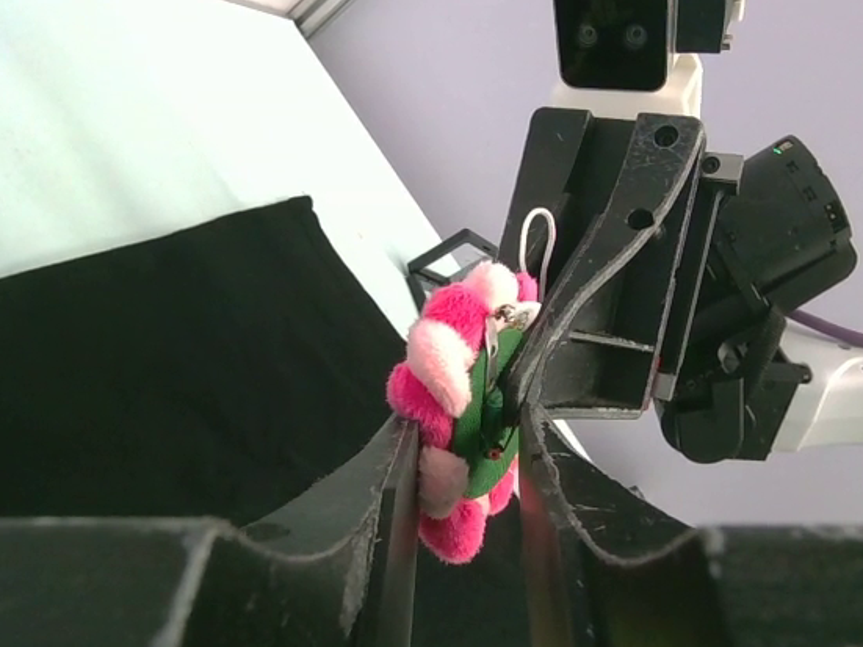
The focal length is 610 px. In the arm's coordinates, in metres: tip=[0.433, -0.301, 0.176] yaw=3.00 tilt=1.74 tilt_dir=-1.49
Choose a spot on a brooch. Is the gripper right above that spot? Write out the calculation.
Brooch: pixel (447, 357)
Spot straight below the gripper: (470, 418)
Offset right in the image ≈ -0.023 m
Offset up in the image ≈ -0.010 m, ignoring height (the point only appears above the landing spot because of the viewpoint)
Image right, in the arm's axes = (cos(yaw), sin(yaw)) = (cos(3.00), sin(3.00)) = (-0.990, 0.141)
Image up, in the arm's axes = (-sin(yaw), cos(yaw)) = (-0.141, -0.990)
Move = offset right × image right + offset up × image up = -0.023 × (-0.990, 0.141) + (-0.010) × (-0.141, -0.990) = (0.024, 0.007) m
New position = tip + move = (0.433, -0.301) + (0.024, 0.007) = (0.457, -0.294) m
Length of the move = √(0.024² + 0.007²) = 0.025 m
Lined up (within 0.02 m)? 0.025 ≥ 0.02, so no
